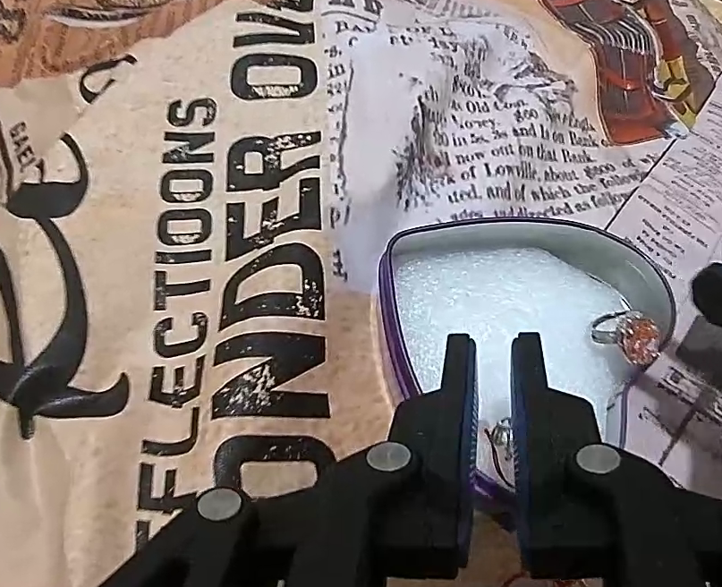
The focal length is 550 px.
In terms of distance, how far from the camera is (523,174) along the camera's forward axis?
0.764ft

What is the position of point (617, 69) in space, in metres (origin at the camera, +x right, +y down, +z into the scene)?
(0.150, -0.133, 0.282)

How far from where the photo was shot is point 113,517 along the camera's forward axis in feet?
0.479

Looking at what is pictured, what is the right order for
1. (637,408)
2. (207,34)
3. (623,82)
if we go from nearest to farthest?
(637,408) → (207,34) → (623,82)

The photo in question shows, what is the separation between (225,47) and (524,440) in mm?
231

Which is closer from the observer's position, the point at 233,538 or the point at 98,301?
the point at 233,538

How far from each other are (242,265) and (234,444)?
68 mm

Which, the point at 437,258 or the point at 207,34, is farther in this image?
the point at 207,34

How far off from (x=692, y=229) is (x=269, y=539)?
0.225 metres

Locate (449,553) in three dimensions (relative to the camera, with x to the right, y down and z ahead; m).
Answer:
(0.011, 0.038, 0.072)

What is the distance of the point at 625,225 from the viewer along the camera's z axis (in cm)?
22.0

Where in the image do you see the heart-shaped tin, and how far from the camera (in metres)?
(663, 293), 0.172 metres

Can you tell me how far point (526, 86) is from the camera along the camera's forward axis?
0.260m

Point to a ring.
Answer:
(627, 329)

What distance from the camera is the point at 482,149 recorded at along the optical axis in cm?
23.7

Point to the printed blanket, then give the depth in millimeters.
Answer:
(183, 218), 213 millimeters

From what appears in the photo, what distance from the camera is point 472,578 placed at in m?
0.157

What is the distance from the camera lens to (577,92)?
0.850 ft

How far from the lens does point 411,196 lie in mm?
224

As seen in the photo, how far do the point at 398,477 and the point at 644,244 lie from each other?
0.184m
